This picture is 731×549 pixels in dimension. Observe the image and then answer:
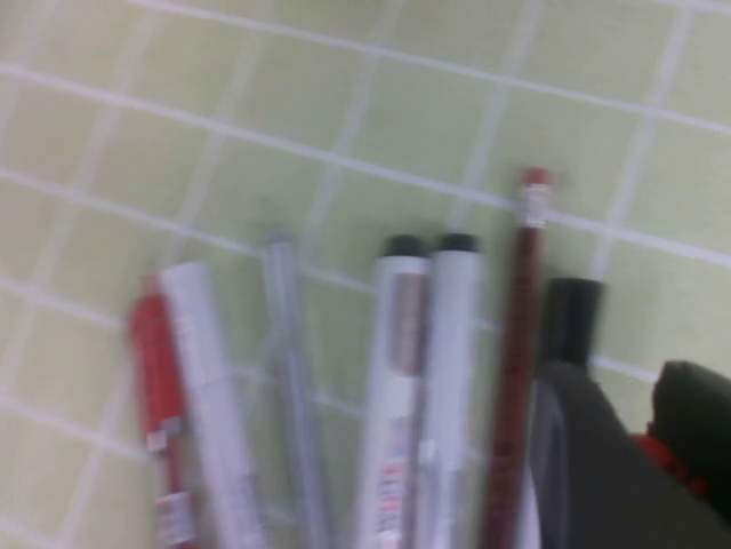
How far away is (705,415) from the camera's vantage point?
9.6cm

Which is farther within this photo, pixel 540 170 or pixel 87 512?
pixel 87 512

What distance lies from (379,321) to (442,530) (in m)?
0.067

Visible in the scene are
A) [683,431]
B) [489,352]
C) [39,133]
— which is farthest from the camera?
[39,133]

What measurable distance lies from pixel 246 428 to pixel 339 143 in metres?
0.108

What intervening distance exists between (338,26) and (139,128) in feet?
0.290

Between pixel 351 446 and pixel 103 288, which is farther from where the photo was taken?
pixel 103 288

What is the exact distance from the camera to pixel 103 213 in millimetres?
275

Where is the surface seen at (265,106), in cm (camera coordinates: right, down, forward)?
(-3.5, -6.7, 26.5)

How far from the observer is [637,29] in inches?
9.30

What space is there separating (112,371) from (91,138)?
0.095 m

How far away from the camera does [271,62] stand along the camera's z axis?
267 mm

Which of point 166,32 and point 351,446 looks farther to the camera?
point 166,32

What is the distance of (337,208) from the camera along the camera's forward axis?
0.251m

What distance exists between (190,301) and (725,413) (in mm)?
187

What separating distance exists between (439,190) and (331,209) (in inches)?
1.56

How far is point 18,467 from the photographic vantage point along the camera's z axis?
268 millimetres

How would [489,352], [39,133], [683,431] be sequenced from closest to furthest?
[683,431]
[489,352]
[39,133]

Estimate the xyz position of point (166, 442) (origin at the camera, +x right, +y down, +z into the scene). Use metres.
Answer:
(-0.067, 0.056, 0.245)

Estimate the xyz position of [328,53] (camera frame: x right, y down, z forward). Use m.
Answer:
(-0.011, -0.087, 0.262)

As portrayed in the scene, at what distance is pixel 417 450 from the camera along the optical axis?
0.219 m

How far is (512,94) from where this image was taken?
0.243 metres

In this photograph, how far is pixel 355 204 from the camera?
0.250m
